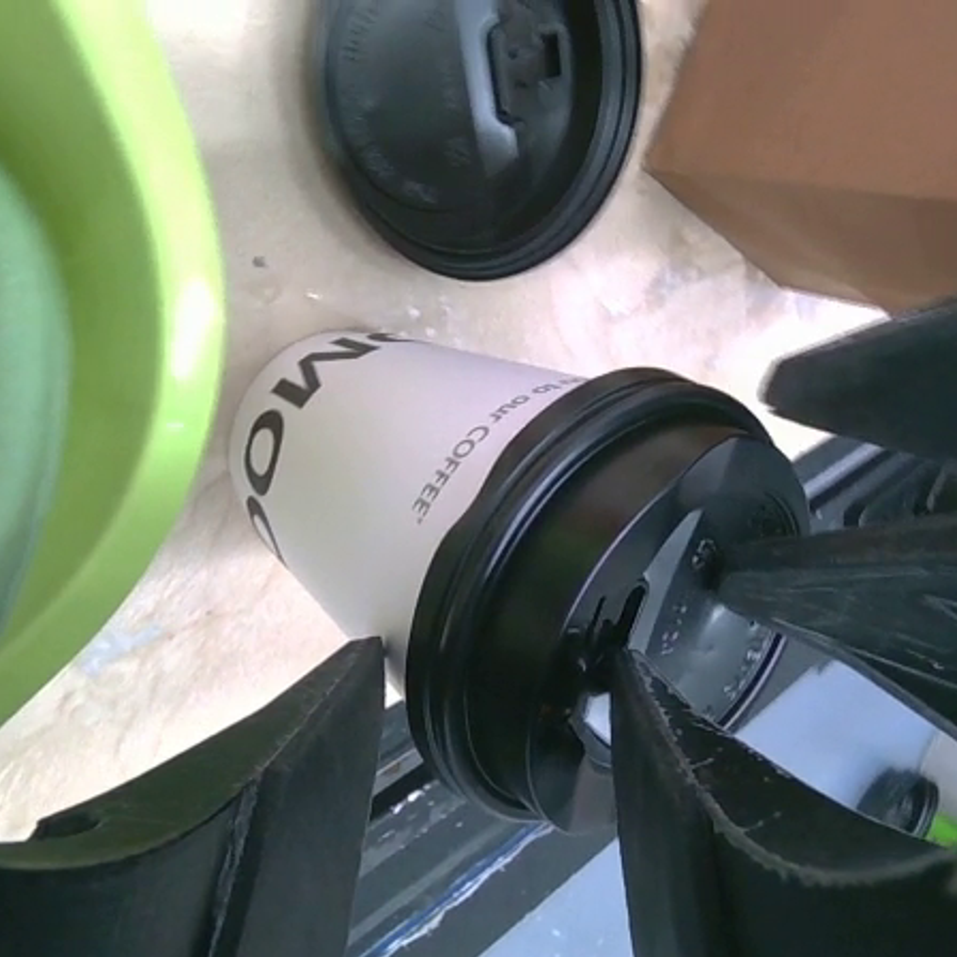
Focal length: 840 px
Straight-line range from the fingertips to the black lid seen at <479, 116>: 14.4cm.
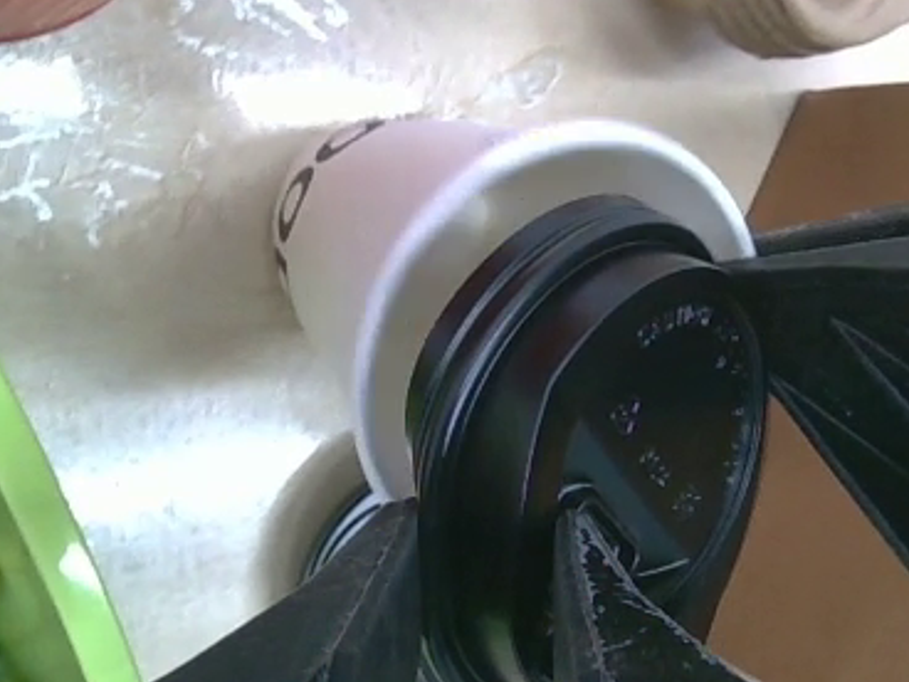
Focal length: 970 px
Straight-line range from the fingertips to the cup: 4.8cm.
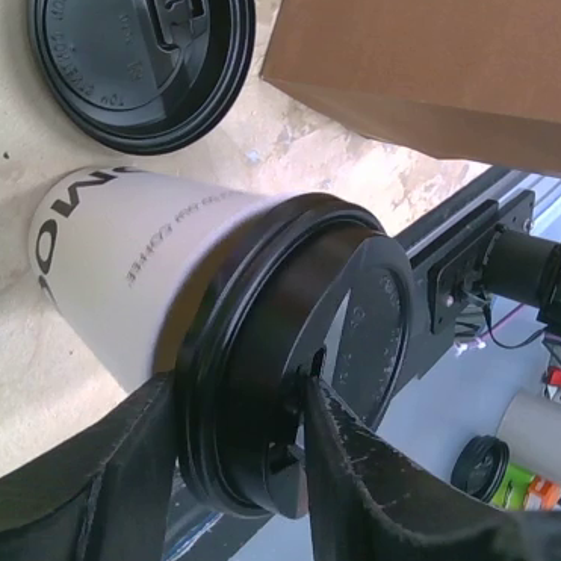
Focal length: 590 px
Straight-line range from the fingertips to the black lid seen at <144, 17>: 15.3cm.
